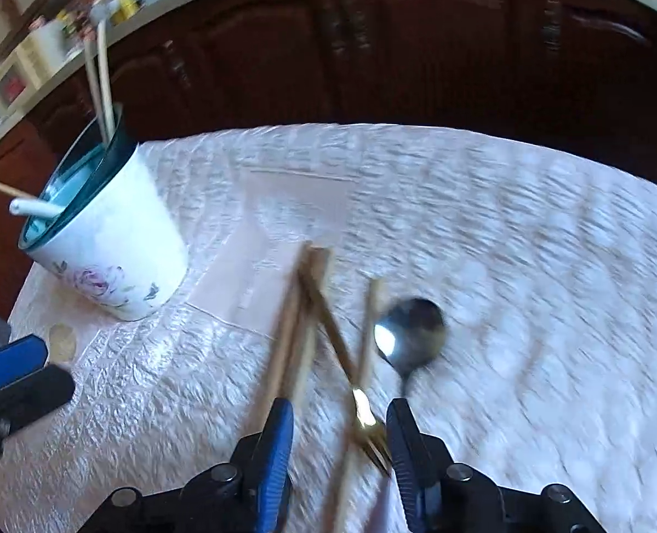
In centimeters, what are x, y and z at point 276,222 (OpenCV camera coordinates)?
(-4.0, -3.5, 26.2)

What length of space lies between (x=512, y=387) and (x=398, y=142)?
0.177 meters

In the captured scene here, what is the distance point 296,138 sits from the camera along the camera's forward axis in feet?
0.862

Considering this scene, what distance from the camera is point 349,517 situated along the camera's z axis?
0.129 meters

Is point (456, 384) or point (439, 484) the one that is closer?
point (439, 484)

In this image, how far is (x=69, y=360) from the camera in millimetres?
235

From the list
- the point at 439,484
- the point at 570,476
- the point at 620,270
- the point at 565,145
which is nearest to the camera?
the point at 439,484

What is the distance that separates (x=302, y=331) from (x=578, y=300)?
6.81 inches

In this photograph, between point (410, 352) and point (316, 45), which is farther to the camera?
point (316, 45)

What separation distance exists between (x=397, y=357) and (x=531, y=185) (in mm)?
143

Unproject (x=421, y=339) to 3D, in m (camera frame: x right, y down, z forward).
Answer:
(0.050, 0.038, 0.173)

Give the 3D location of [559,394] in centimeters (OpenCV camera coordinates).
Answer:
(12.5, 6.3, 14.2)

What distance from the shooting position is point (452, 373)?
0.166 metres

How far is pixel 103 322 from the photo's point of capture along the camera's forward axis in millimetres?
254

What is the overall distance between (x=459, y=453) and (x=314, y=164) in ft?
0.712

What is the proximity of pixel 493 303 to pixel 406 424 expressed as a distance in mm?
117

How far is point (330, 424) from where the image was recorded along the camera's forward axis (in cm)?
16.2

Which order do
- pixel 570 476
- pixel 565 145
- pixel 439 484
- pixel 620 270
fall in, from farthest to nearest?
pixel 565 145 → pixel 620 270 → pixel 570 476 → pixel 439 484

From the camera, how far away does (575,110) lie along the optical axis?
539 millimetres

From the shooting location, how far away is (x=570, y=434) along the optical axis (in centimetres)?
12.6

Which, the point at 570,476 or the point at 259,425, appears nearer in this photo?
the point at 570,476

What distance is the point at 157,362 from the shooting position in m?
0.211

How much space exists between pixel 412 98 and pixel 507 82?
21.2 centimetres
